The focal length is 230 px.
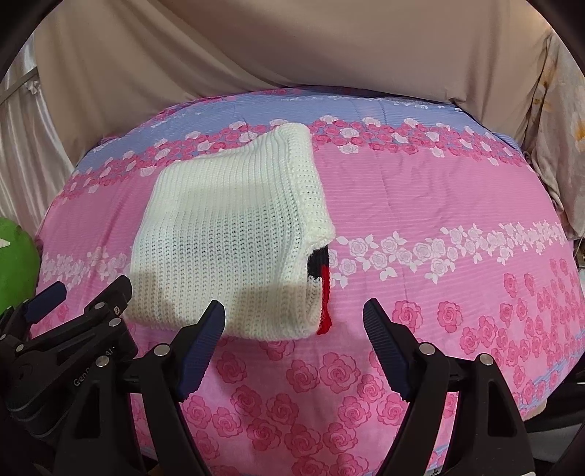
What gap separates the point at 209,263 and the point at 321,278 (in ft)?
0.347

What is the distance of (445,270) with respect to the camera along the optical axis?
0.220 meters

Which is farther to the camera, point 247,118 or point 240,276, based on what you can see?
point 247,118

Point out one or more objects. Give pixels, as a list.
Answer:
- flowered cloth [559, 121]

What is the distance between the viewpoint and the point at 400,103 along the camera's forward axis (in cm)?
43.3

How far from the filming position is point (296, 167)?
0.224 m

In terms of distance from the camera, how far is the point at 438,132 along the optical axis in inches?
14.26

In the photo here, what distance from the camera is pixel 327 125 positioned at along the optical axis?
1.267ft

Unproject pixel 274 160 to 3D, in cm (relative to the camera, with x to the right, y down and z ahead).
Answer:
(-2.1, -9.3, 23.7)

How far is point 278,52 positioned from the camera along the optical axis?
0.384 meters

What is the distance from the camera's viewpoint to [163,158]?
37.9cm

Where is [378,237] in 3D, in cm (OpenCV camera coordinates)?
(9.7, -1.0, 24.9)

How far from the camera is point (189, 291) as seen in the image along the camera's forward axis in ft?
0.649

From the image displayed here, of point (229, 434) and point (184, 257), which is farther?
point (184, 257)

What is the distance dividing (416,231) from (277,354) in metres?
0.211

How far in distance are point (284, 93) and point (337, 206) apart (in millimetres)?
428

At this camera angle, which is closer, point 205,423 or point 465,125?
point 205,423

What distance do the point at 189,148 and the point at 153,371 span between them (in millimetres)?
435
